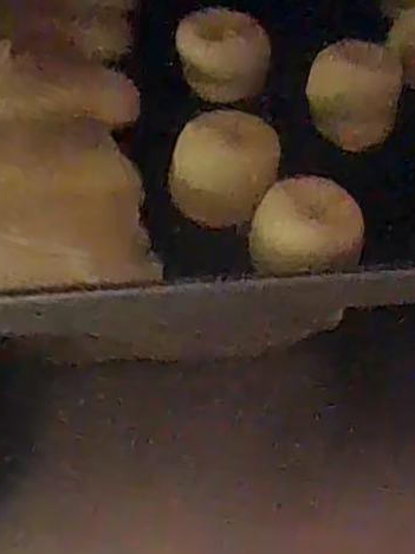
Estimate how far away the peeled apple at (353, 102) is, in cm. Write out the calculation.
Edges: (353, 39), (353, 152)
Actual size ≈ 7.2 cm
Size in pixels = 152 − 39 = 113 px
Focal length ≈ 700 px
Distance = focal length × actual size / size in pixels = 700 × 7.2 / 113 = 44.6 cm
